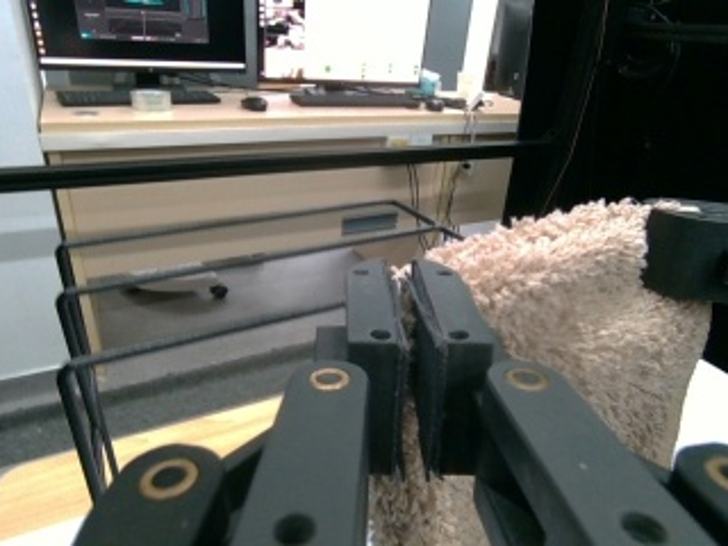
Is the camera more than 0.8m away from pixel x=704, y=126? Yep
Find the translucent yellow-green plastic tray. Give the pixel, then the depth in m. I can't tell, because I don't see any translucent yellow-green plastic tray.
Work out how far pixel x=385, y=376 is from the camera's viewpoint. Measure in m. Around 0.08m.
Point to the towel. x=574, y=299
